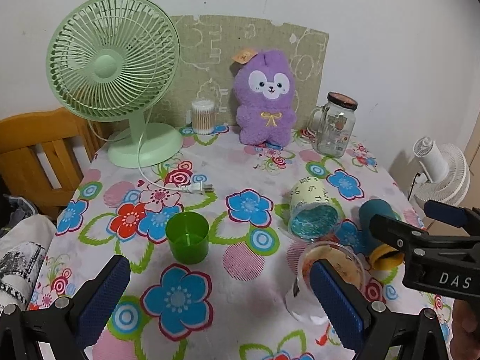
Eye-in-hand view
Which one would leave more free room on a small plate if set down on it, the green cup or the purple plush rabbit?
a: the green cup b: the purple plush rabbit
a: the green cup

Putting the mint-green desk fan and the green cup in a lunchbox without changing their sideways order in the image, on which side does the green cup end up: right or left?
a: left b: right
b: right

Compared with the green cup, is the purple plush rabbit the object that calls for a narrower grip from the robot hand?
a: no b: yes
a: no

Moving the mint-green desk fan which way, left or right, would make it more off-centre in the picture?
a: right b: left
b: left

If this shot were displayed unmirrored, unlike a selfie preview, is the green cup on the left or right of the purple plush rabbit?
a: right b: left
b: left

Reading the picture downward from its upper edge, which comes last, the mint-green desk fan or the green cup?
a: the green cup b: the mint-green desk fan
a: the green cup

